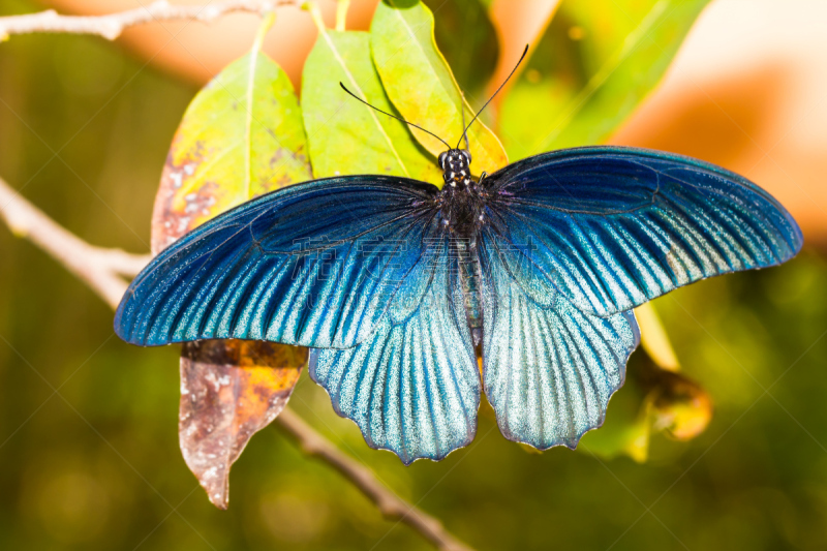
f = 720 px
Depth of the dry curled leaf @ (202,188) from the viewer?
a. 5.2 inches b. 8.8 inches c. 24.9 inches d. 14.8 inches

a. 5.2 inches

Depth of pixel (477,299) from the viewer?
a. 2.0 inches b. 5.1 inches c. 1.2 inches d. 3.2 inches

b. 5.1 inches

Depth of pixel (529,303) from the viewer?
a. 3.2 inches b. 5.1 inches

b. 5.1 inches

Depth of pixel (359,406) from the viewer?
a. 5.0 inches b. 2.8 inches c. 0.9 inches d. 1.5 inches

a. 5.0 inches

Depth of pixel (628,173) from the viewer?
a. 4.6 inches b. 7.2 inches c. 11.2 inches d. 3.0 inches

a. 4.6 inches

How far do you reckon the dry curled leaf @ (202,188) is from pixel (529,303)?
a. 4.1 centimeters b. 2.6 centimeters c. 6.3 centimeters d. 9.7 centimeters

c. 6.3 centimeters

